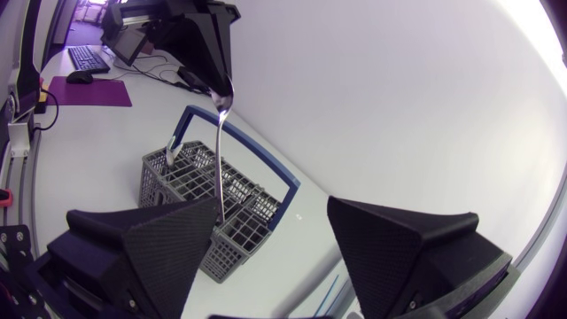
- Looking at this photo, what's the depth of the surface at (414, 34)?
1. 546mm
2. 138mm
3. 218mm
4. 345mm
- 1
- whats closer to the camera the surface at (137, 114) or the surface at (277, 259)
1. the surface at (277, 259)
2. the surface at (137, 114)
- 1
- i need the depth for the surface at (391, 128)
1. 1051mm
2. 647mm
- 2
